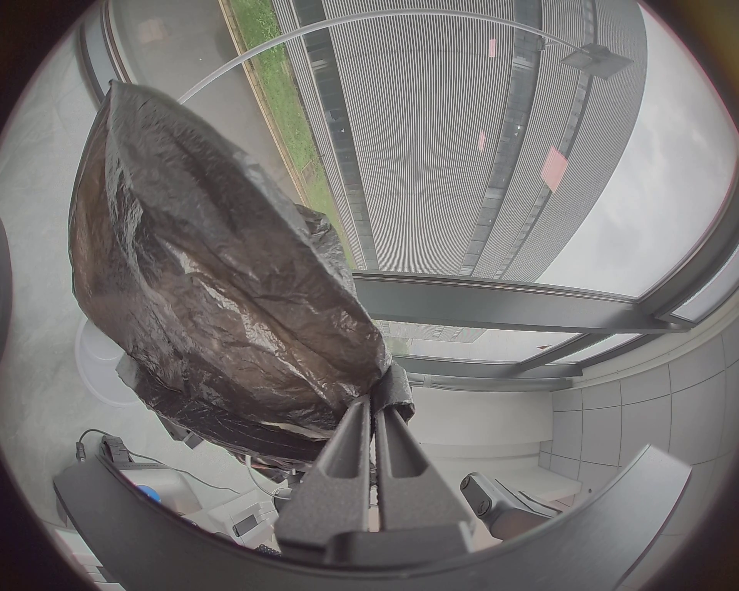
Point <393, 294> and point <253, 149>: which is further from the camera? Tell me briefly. point <393, 294>
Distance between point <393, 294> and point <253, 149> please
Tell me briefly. Best guess: 62.6 centimeters.
